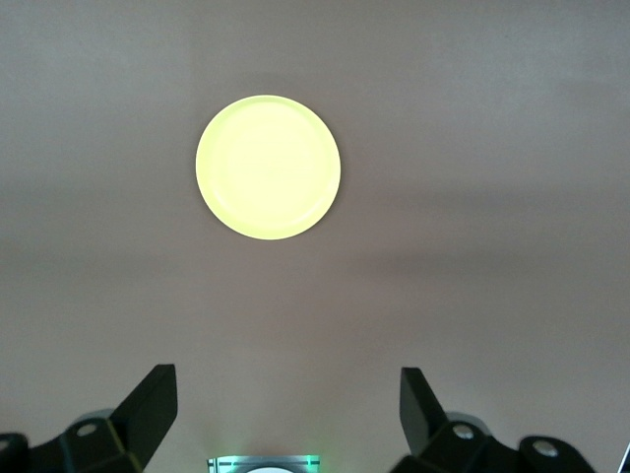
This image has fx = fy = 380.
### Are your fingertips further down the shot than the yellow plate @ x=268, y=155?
yes

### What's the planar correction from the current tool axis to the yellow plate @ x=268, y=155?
left 5.0 centimeters; up 12.8 centimeters

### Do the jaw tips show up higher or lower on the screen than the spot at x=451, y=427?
higher

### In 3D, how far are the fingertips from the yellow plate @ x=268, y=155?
37.8 centimeters

